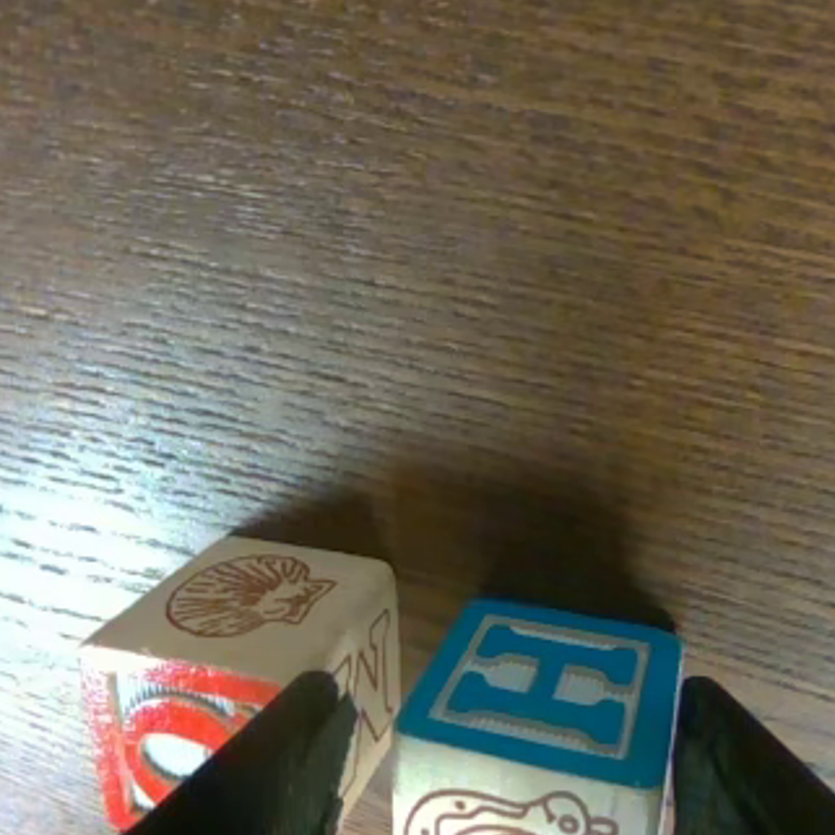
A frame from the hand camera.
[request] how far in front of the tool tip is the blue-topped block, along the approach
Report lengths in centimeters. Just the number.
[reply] 0.6
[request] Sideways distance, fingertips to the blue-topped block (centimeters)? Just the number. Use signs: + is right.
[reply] 0.6
